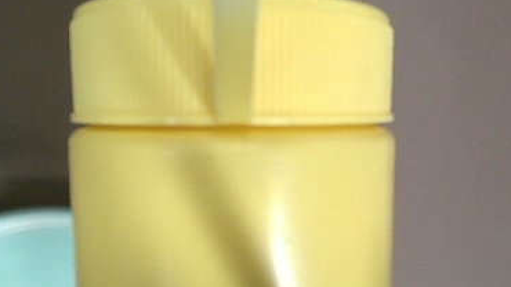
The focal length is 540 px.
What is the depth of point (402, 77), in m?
0.349
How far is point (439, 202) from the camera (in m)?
0.407
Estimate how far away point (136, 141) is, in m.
0.075
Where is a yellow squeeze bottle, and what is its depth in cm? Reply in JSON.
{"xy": [231, 149], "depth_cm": 7.2}
